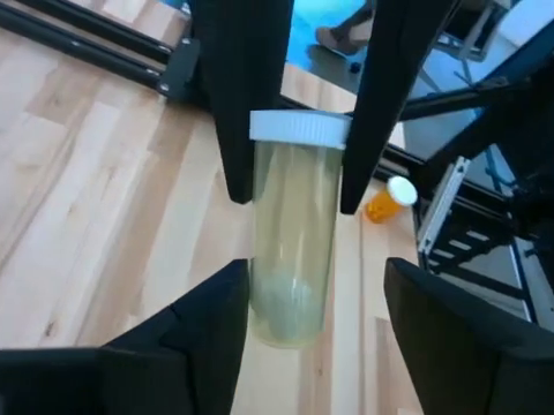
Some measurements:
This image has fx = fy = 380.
**How far is the surface at 522,152 from where the picture was taken in mm?**
~2252 millimeters

**How far is the pale yellow medicine bottle at pixel 290,232 from where the picture was taken in mm?**
~96 millimeters

**How far is the surface at 257,261 from where the picture was taken in mm?**
~103 millimeters

**How far is the surface at 502,319 from where the picture was taken in mm?**
~67 millimeters

**How far is the surface at 244,50 from where the picture was taken in mm?**
~88 millimeters

**How far is the surface at 510,268 from where the picture was taken in mm?**
~1949 millimeters

**how far is it the pale yellow medicine bottle at pixel 290,232 to the surface at 244,50
Measure in mm.**
~45 millimeters

